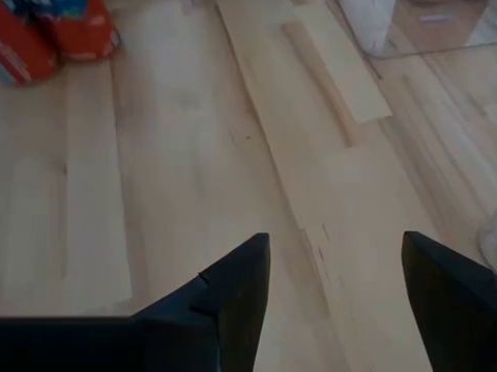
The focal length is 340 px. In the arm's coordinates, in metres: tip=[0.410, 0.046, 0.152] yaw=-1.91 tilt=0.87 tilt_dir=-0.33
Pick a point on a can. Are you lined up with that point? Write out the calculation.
Can: at (2, 37)
Going straight down, the gripper lands at: (313, 320)
Gap right in the image ≈ -0.288 m
Gap up in the image ≈ 0.237 m
Image right, in the arm's axes = (cos(yaw), sin(yaw)) = (cos(-1.91), sin(-1.91)) = (-0.333, -0.943)
Image up, in the arm's axes = (-sin(yaw), cos(yaw)) = (0.943, -0.333)
Move = gap right × image right + gap up × image up = -0.288 × (-0.333, -0.943) + 0.237 × (0.943, -0.333) = (0.319, 0.193) m
Goal = tip + move = (0.410, 0.046) + (0.319, 0.193) = (0.729, 0.239) m
Length of the move = √(0.319² + 0.193²) = 0.373 m
Lined up (within 0.02 m)? 0.373 ≥ 0.02, so no
